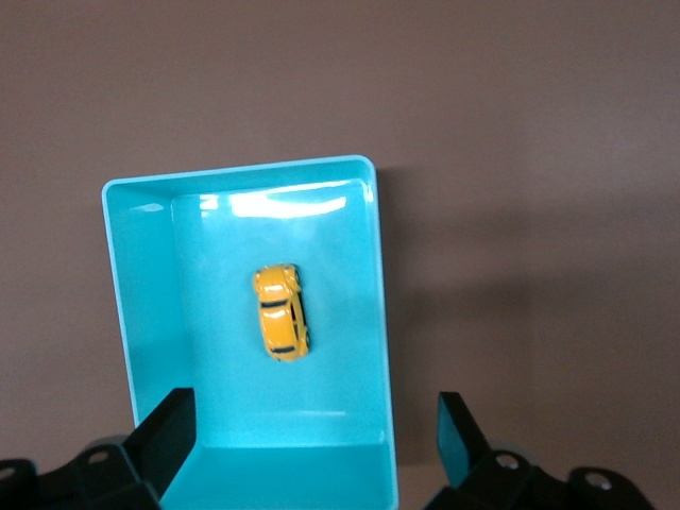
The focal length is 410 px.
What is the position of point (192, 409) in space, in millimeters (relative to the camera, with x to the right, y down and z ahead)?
(-55, 55, 150)

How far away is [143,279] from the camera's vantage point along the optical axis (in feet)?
1.32

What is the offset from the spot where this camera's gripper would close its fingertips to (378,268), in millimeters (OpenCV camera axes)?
(40, -55, 179)

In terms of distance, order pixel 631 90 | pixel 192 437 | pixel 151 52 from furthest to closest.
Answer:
pixel 151 52 → pixel 631 90 → pixel 192 437

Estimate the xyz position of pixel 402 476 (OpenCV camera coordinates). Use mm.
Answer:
(67, 248, 468)

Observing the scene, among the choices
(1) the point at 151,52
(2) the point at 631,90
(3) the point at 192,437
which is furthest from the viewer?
(1) the point at 151,52

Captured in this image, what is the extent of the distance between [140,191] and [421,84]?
29.7 cm

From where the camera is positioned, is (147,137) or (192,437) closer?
(192,437)

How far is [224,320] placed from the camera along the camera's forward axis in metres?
0.47

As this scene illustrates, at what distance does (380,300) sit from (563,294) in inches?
8.48

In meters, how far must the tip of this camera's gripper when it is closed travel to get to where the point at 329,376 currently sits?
0.31

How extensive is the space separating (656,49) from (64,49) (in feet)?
1.99

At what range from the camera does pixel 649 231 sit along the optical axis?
0.41 m

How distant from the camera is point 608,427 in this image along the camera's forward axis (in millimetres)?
440

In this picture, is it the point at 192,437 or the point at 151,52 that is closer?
the point at 192,437

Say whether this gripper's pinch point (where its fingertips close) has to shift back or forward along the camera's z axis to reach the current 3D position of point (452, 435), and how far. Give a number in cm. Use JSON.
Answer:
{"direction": "back", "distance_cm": 3.4}

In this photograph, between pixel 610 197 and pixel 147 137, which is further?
pixel 147 137

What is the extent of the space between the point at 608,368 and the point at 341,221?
323 millimetres

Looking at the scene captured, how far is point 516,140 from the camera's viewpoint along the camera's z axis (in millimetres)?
415

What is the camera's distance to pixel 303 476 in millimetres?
424

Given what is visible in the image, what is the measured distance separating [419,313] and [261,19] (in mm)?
349

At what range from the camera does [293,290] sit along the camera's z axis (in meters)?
0.43

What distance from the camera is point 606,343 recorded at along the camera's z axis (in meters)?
0.43

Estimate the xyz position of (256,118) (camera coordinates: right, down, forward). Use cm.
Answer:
(-9.2, -14.9, 43.5)

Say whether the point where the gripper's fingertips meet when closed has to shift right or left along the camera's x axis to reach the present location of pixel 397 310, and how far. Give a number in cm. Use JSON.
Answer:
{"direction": "right", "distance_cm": 6.9}

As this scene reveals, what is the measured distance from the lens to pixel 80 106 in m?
0.45

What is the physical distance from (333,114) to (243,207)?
0.14 m
